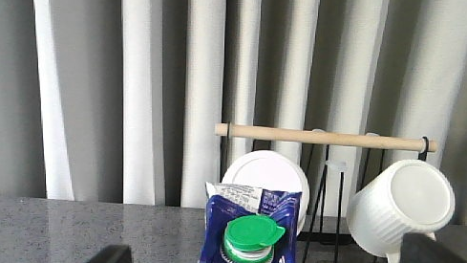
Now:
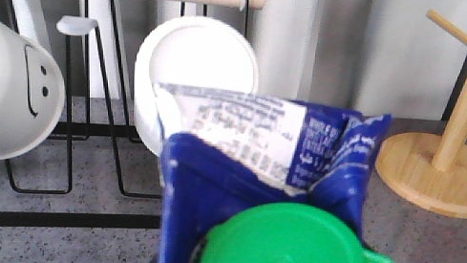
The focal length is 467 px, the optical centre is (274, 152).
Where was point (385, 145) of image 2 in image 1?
out of view
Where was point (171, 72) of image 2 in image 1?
[403, 193]
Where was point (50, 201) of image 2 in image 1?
out of view
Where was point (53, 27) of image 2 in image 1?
hidden
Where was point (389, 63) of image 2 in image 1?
out of view
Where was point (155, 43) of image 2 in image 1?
[393, 176]
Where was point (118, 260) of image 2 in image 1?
out of view
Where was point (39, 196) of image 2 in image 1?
out of view
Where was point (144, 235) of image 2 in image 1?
out of view
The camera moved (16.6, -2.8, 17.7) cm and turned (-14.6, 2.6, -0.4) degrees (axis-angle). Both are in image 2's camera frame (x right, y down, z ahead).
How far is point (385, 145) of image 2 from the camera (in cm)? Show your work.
Match in image 1: out of view, so can't triangulate
Estimated depth ≈ 49.6 cm
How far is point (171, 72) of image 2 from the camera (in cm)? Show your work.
Match in image 1: (403, 193)
Lens distortion: small
With the camera's turn undone = (403, 193) rotated by (14.6, -2.6, 0.4) degrees = (382, 74)
Parallax in x = 382 - 171 = 211 px
Pixels from centre = 382 - 274 = 108 px
Depth = (focal length · move right - pixels from centre · move ahead) / parallax = (467 · 16.6 - 108 · 17.7) / 211 = (7752.2 - 1911.6) / 211 = 5840.6 / 211 = 27.7 cm
